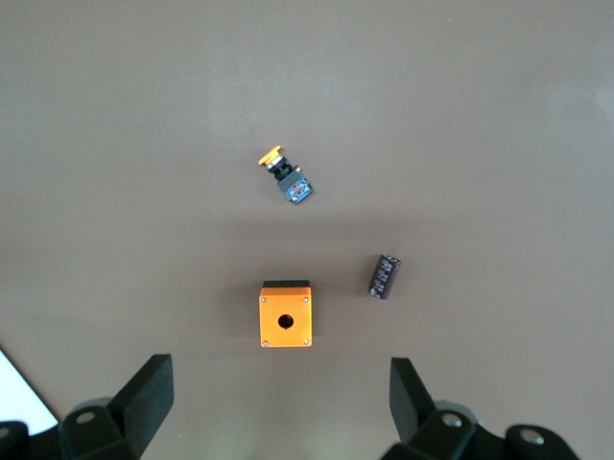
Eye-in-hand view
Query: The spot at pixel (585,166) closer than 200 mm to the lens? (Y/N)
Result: N
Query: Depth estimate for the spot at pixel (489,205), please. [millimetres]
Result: 556
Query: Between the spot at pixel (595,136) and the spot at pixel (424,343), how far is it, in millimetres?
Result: 401
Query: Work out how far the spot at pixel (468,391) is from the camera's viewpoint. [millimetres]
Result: 623
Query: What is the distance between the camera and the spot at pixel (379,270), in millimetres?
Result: 556
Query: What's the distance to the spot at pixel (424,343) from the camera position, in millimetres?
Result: 602
